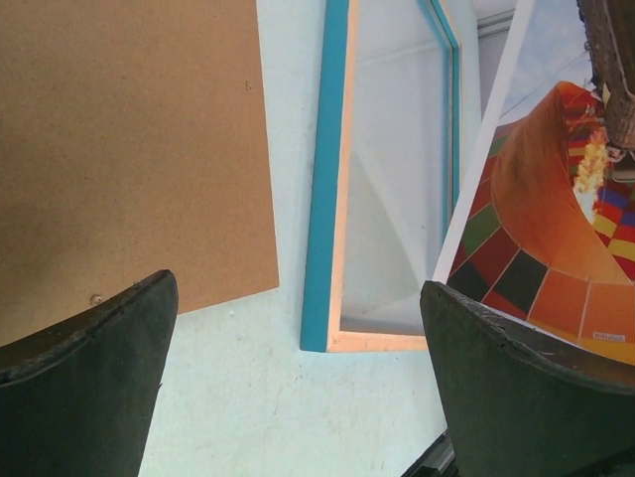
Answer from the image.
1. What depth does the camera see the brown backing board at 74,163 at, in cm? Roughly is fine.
About 16 centimetres.
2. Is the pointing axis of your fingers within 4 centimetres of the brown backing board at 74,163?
No.
